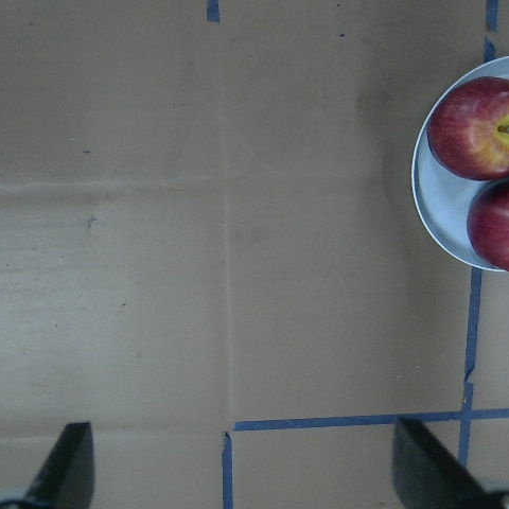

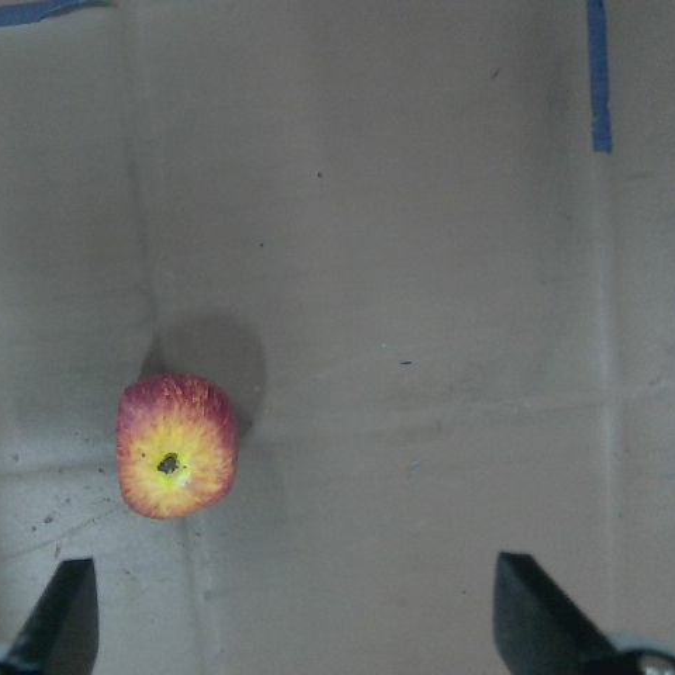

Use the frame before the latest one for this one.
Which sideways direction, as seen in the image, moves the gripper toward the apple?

Right

